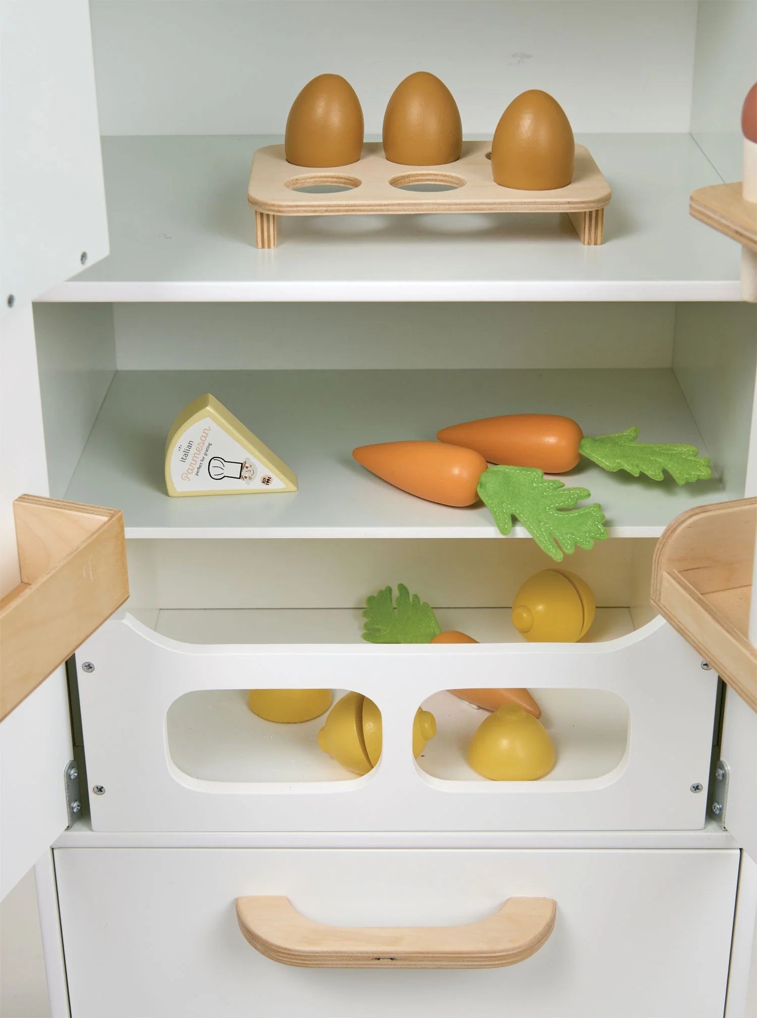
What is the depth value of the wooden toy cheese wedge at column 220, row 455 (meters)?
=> 0.827
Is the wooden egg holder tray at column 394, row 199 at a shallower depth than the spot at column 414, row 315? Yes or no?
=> yes
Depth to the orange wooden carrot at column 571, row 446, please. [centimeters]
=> 83.5
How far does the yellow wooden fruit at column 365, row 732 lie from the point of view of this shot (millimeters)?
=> 848
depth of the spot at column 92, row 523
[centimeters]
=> 67.2
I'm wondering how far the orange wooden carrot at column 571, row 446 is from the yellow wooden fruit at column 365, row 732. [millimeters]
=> 170
